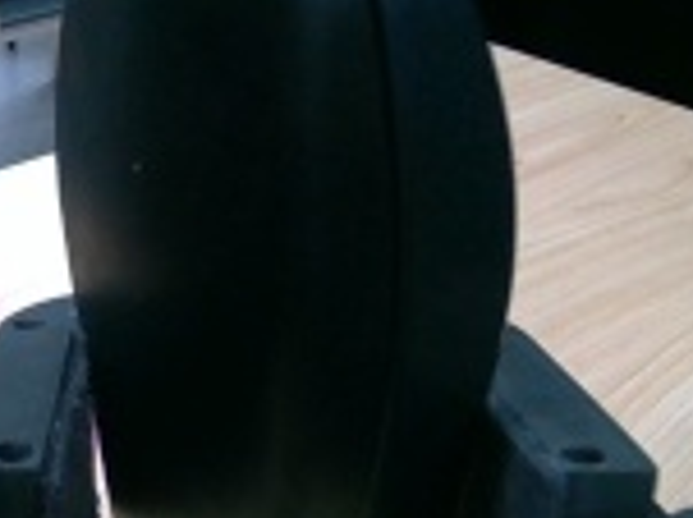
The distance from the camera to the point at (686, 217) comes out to 2 ft.
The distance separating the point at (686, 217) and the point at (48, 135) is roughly 5 ft.
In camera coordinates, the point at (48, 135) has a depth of 7 ft.
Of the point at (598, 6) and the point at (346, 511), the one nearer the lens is the point at (346, 511).
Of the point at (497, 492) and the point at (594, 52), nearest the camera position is the point at (497, 492).
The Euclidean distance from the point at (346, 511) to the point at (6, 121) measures 7 ft.
